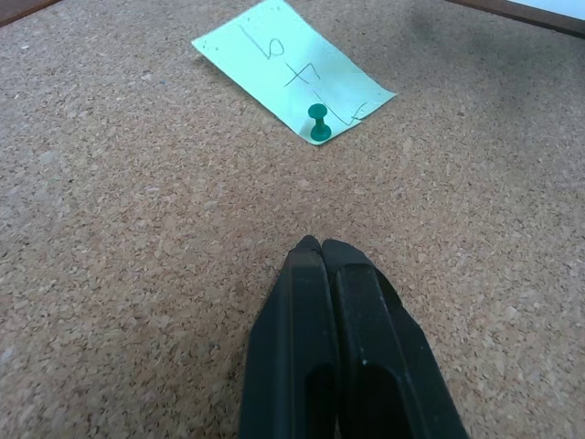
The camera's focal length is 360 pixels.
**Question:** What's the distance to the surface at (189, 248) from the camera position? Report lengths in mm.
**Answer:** 104 millimeters.

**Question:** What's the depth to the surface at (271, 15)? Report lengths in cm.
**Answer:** 16.1 centimeters.

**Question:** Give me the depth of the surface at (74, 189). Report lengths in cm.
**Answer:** 11.3 centimeters.

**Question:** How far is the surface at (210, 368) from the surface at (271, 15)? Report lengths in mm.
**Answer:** 150 millimeters.

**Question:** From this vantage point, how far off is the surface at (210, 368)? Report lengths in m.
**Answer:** 0.086 meters.

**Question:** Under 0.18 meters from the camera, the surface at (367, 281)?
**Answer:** Yes.

